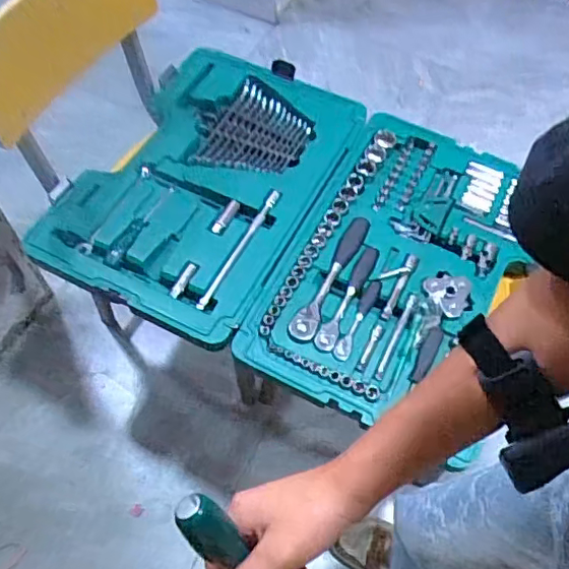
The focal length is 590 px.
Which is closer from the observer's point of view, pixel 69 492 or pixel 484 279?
pixel 484 279

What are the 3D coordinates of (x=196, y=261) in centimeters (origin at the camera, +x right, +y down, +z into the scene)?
(-13.8, -3.6, 92.0)

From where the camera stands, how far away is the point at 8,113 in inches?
50.59

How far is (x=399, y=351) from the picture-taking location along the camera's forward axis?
84.6cm

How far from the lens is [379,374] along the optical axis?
0.83 meters

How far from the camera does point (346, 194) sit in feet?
3.22

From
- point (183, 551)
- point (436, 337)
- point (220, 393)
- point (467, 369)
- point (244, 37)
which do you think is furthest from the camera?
point (244, 37)

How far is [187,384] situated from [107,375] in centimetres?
17.5

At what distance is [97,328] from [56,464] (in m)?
0.30

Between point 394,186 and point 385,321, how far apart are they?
26.1 cm

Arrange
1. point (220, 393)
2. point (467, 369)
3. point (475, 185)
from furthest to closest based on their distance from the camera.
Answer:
point (220, 393)
point (475, 185)
point (467, 369)

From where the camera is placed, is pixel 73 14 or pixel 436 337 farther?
pixel 73 14

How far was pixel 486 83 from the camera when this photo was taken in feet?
5.34

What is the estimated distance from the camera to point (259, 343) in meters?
0.84

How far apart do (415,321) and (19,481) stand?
84.4cm

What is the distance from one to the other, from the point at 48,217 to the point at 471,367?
76.1cm

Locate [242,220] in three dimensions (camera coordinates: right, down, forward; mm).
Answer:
(-69, -104, 960)

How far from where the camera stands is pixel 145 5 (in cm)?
102.5

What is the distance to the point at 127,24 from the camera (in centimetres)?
107.4

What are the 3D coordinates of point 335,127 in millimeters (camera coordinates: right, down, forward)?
(90, -277, 1036)

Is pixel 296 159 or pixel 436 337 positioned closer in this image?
pixel 436 337

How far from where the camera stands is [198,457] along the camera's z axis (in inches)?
47.42

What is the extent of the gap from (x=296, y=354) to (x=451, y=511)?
0.29 meters
